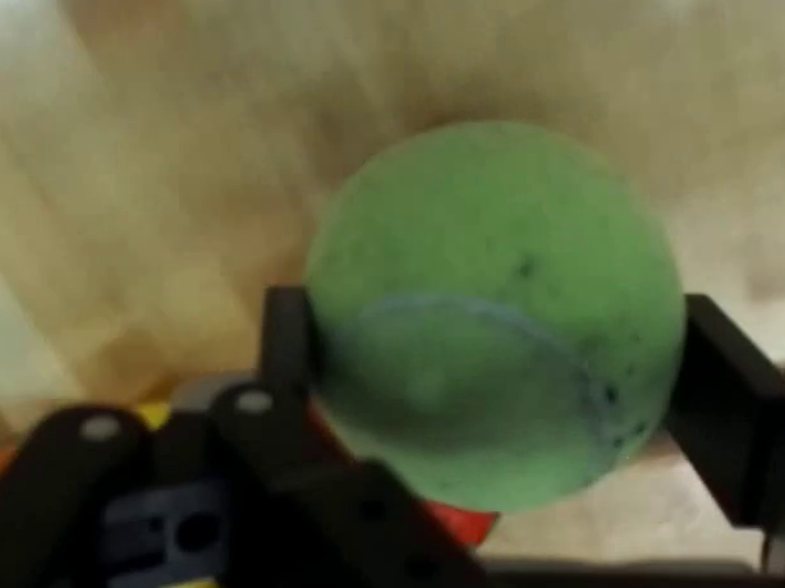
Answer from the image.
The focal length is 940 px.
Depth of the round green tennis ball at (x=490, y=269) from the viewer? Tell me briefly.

Maybe 130mm.

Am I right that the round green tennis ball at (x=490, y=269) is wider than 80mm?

no

